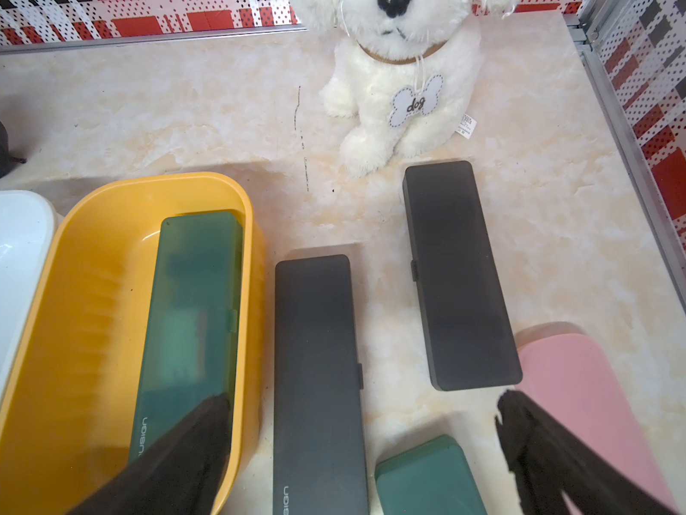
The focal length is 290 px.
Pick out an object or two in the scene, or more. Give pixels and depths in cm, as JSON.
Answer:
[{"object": "black case", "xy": [315, 379], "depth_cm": 23.4}]

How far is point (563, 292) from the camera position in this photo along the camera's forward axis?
0.26 m

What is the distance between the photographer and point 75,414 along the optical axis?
0.816 feet

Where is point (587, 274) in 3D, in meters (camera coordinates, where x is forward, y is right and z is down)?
(0.264, 0.236, 0.015)

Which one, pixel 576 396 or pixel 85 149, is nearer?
pixel 576 396

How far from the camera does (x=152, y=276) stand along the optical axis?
0.991ft

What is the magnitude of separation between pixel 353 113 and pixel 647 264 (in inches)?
13.24

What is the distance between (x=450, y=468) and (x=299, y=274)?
0.594 feet

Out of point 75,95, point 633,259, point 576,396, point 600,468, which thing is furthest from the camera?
point 75,95

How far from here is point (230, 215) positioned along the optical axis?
0.29 metres

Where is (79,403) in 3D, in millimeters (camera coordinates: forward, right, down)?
(252, -215, 111)

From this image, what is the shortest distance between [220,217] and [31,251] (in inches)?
8.45

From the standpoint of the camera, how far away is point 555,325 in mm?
252

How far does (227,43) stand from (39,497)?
0.48m

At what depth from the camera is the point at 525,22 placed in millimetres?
375

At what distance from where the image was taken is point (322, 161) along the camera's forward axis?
33.4cm

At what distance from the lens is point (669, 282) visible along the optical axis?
253 millimetres

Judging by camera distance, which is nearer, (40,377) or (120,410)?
(40,377)
